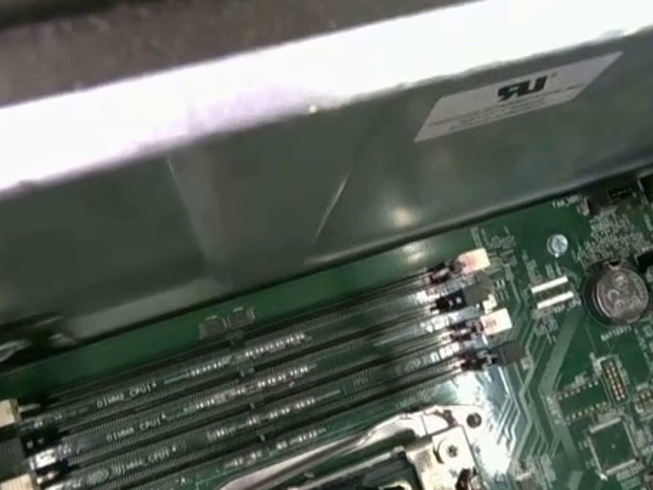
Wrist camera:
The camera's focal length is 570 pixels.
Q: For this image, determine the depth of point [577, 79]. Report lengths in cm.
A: ~8.9 centimetres
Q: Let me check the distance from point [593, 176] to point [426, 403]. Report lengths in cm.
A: ~10.1 centimetres
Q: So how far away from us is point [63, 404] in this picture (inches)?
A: ~6.6 inches
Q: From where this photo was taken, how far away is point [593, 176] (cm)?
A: ~20.1 centimetres
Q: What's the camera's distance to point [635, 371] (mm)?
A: ~195 millimetres
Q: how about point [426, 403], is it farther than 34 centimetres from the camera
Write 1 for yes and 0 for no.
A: 0
